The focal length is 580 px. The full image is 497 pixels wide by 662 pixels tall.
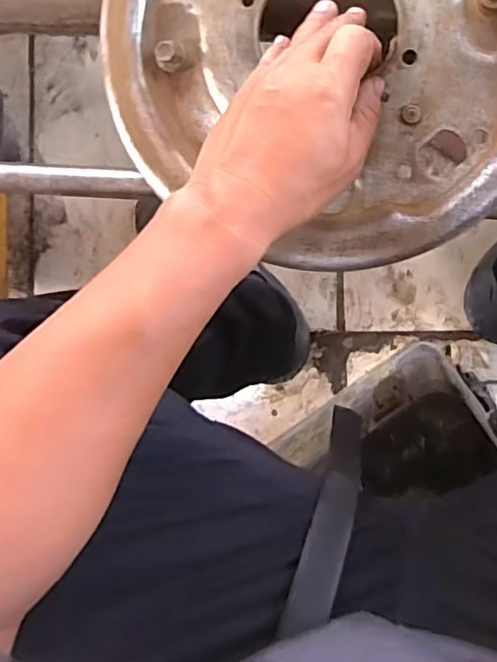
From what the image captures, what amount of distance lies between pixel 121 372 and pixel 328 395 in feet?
1.639

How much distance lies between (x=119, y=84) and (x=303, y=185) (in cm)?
16.9

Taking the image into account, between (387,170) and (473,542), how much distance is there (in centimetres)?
22.8

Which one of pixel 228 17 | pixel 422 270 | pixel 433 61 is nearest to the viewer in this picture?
pixel 433 61

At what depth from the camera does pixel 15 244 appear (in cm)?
80.6

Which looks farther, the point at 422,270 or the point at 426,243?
the point at 422,270

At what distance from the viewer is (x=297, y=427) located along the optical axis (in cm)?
74.6

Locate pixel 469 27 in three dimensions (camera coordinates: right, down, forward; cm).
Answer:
(13.5, -18.4, 30.9)

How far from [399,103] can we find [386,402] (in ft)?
1.000

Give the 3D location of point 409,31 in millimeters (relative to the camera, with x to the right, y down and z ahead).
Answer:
(99, -184, 318)

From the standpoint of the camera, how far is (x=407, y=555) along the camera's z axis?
37.3 centimetres

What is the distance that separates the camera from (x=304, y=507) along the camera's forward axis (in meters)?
0.386

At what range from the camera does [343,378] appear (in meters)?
0.747

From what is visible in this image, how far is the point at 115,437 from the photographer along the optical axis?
11.91 inches

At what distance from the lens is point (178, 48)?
35.8 centimetres

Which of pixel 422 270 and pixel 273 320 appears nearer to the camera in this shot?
pixel 273 320

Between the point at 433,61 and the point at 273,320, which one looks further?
the point at 273,320

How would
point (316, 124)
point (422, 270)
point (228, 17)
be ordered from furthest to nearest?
point (422, 270)
point (228, 17)
point (316, 124)

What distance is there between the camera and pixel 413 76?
1.061 feet

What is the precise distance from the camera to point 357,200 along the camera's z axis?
0.354m

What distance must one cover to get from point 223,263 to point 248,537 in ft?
0.567

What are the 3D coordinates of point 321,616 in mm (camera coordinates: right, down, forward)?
(44, 145, 356)

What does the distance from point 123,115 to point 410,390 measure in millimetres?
338
